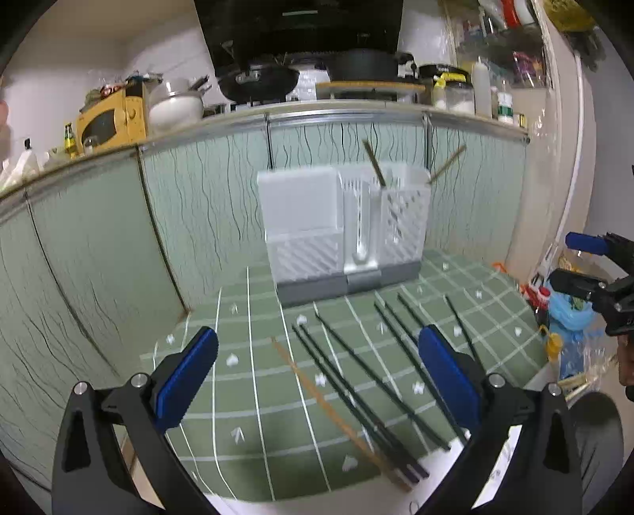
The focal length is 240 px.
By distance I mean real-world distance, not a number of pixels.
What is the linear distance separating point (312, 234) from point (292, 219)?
0.034 metres

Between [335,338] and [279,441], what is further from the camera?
[335,338]

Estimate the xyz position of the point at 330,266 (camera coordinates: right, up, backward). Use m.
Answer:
(0.020, -0.006, -0.344)

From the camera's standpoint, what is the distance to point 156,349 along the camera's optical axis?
0.273 m

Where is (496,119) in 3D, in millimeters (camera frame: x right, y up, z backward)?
(656, 523, -588)

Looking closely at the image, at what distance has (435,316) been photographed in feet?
1.027

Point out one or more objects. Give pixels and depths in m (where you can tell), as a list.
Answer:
- yellow microwave [111,119]
- white utensil holder [341,230]: 0.319 m
- green checked mat [246,380]: 0.245 m

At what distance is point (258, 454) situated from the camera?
0.169 m

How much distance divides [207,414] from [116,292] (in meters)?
0.555

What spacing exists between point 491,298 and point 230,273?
30.12 inches

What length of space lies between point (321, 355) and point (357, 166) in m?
0.277

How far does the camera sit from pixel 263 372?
255 mm

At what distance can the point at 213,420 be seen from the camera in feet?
0.645

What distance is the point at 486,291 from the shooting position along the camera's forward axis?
0.345 m

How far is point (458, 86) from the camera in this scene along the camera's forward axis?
0.537 metres

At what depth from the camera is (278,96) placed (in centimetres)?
77.9

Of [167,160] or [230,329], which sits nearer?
[230,329]

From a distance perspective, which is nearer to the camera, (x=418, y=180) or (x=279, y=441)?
(x=279, y=441)
